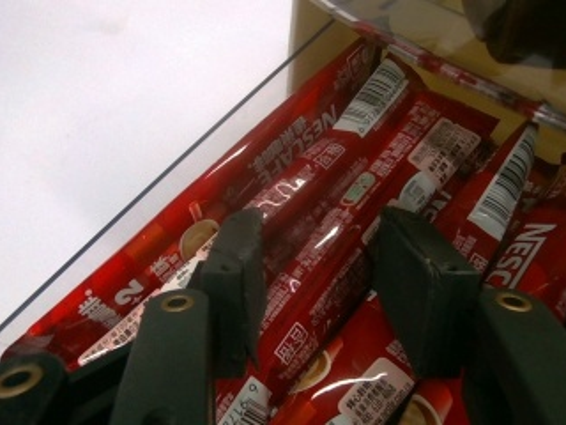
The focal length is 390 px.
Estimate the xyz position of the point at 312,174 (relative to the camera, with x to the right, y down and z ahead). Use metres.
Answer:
(0.009, -0.011, 0.116)

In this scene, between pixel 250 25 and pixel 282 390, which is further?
pixel 250 25

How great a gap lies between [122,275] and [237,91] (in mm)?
169

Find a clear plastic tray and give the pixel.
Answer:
(177, 167)

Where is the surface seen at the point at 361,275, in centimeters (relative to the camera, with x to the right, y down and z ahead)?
(2.1, 1.7, 10.5)

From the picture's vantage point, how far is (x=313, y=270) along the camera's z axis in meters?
0.100

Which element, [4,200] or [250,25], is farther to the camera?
[250,25]

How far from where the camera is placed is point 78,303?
9.1 cm

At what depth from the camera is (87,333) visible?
9.2 cm

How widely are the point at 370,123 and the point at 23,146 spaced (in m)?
0.184

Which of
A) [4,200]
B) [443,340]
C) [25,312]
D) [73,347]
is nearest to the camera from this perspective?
[443,340]

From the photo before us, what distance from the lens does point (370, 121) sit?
0.406 ft

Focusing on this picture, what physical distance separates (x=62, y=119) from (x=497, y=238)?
0.223m

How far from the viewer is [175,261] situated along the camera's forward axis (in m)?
0.102

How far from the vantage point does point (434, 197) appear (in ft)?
0.365

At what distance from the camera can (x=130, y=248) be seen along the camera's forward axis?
0.097m

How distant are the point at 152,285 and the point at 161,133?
0.439 ft

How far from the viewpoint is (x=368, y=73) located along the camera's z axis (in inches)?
5.29
